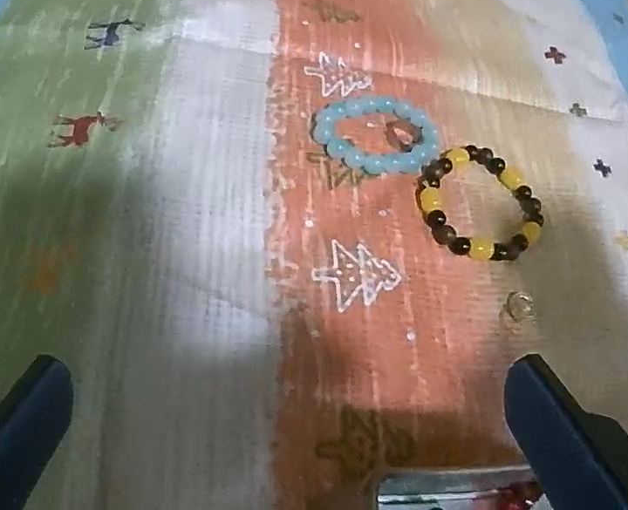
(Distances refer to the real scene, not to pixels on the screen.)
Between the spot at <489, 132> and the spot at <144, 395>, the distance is 25.9 centimeters.
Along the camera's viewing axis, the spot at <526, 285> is 27.6 centimeters out.
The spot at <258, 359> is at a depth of 22.1 centimeters.
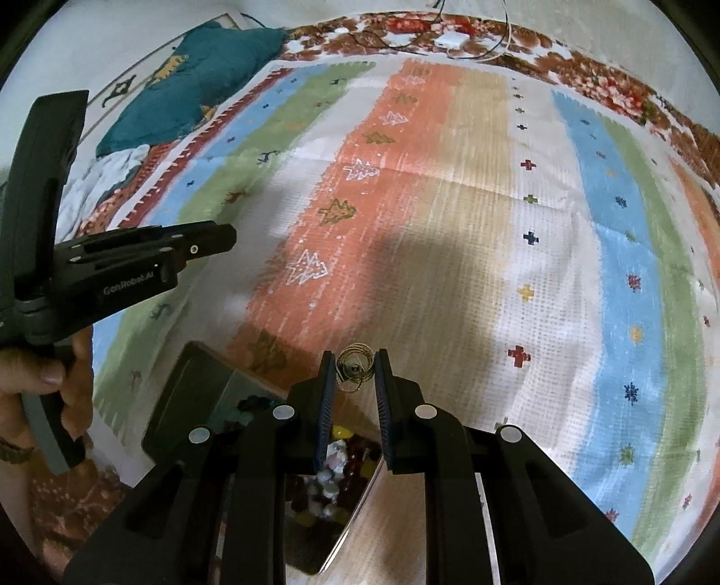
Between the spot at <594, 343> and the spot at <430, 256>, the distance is 17.0 centimeters.
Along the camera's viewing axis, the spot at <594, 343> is 17.0 centimeters out.
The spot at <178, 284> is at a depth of 26.0 centimeters.
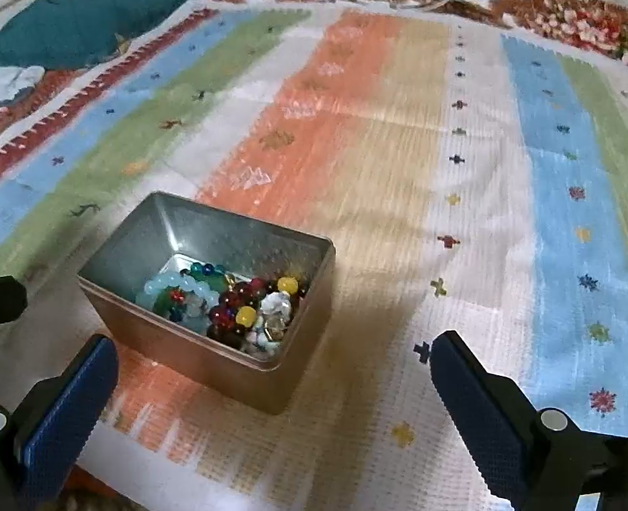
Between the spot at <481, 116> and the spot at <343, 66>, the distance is 22.1 centimeters.
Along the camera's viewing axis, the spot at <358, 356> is 25.7 centimeters out.
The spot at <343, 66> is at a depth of 54.1 centimeters.
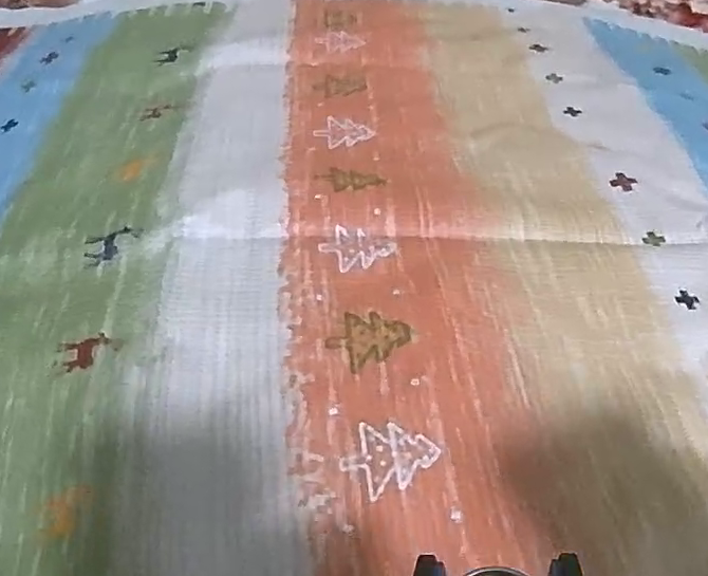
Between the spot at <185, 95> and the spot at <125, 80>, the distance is 7.1 centimeters.
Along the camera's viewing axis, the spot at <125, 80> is 51.6 centimeters out.
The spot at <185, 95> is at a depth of 49.3 centimeters.
